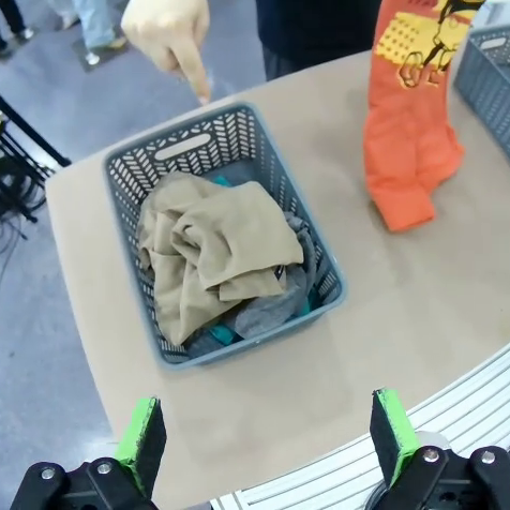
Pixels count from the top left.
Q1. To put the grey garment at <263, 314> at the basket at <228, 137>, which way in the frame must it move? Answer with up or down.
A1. Up

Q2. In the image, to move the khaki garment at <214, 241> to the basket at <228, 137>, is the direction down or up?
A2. Up

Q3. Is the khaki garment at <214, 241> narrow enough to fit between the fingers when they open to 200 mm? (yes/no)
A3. Yes

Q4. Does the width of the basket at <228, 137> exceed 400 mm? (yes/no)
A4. No

